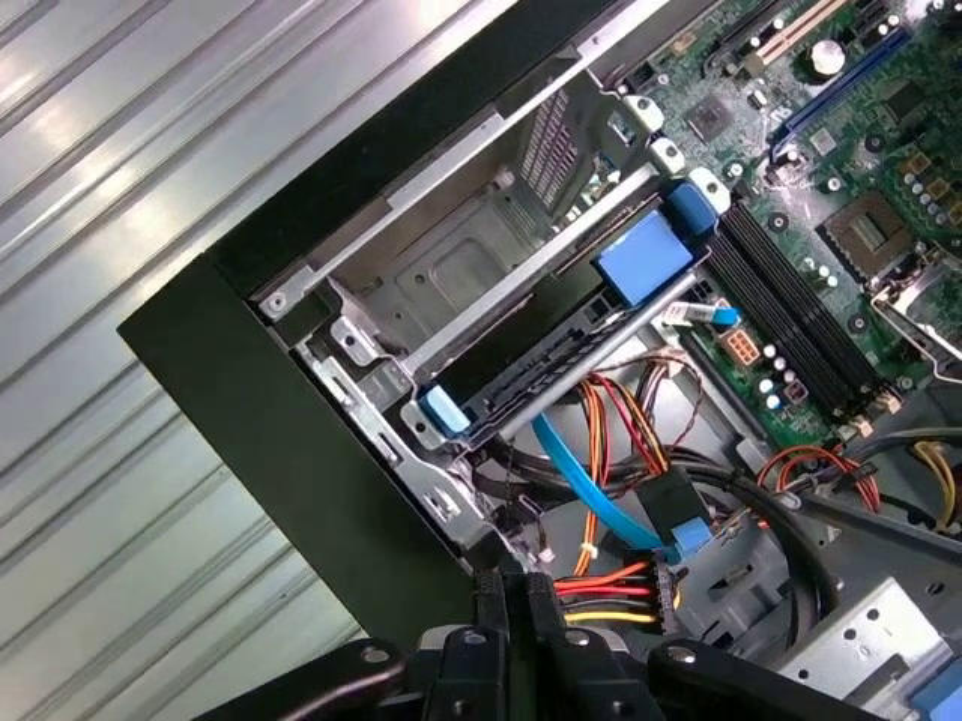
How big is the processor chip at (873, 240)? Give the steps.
Actual size ≈ 4.1 cm
Edges: (847, 206), (891, 264)
Size in the image = sqrt((891 - 847)^2 + (264 - 206)^2) = 73 px
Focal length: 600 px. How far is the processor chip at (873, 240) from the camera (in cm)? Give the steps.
Distance = focal length * actual size / size in the image = 600 * 4.1 / 73 = 33.7 cm
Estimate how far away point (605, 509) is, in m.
0.23
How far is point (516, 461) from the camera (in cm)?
28.1
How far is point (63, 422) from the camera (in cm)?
34.2
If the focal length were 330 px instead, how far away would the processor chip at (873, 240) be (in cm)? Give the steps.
Distance = focal length * actual size / size in the image = 330 * 4.1 / 73 = 18.5 cm
